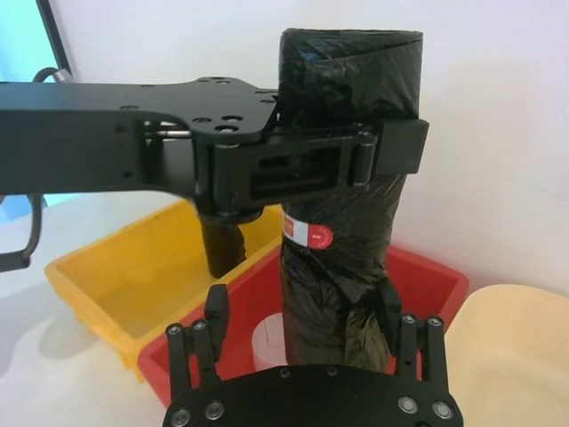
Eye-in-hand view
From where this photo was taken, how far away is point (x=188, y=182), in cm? 13.4 centimeters
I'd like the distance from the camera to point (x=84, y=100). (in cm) 13.5 centimeters
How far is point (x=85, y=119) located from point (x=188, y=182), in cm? 4.1 centimeters
